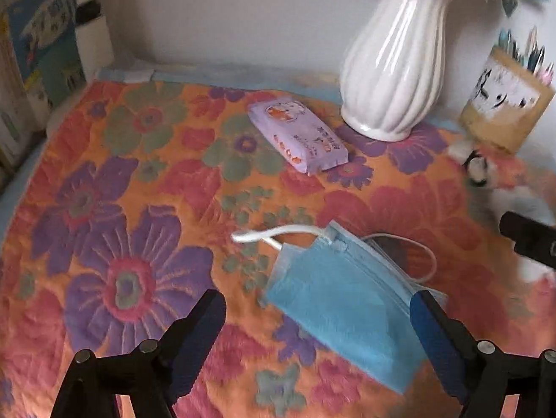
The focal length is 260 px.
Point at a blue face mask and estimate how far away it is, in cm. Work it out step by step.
Pixel: (344, 307)
Endpoints: (306, 331), (368, 243)
Apparent span = sqrt((368 - 306)^2 + (331 - 243)^2) = 108 px
Real span ≈ 5.1 cm
Distance from the camera = focal length * real span / apparent span = 260 * 5.1 / 108 = 12.3 cm
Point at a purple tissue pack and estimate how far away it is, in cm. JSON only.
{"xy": [297, 136], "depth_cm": 18.4}
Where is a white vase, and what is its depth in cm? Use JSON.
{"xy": [390, 66], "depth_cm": 16.6}
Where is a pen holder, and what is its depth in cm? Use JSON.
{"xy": [507, 108], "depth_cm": 21.8}
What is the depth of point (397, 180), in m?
0.203
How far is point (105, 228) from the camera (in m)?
0.139
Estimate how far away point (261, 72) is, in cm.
27.2
